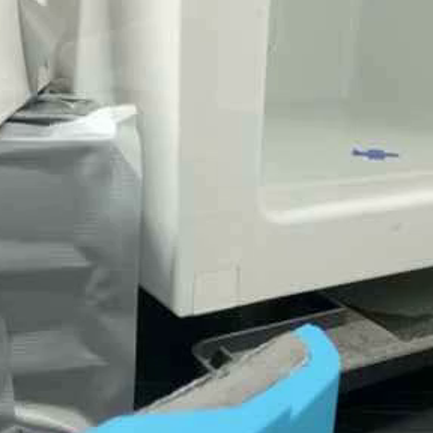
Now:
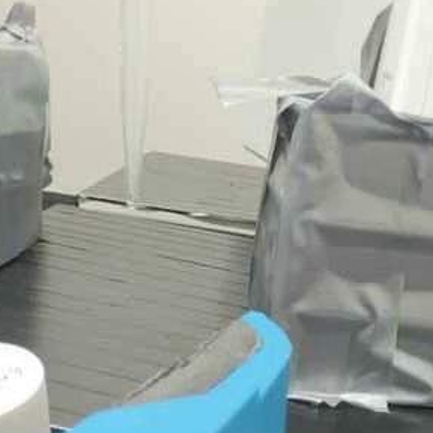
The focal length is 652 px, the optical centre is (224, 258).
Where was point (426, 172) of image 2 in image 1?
out of view
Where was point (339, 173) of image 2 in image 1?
out of view
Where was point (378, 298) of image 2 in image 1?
out of view
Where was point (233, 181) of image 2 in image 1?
out of view
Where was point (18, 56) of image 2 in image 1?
out of view
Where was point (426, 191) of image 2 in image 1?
out of view
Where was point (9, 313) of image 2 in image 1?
out of view
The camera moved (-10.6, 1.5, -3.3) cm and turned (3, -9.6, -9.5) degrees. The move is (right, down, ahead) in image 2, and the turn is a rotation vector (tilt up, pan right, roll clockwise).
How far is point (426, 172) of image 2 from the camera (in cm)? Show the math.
Match in image 1: out of view, so can't triangulate
Depth by eye ≈ 23.4 cm
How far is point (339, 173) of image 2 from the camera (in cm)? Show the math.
Match in image 1: out of view, so can't triangulate
Depth by eye ≈ 23.4 cm
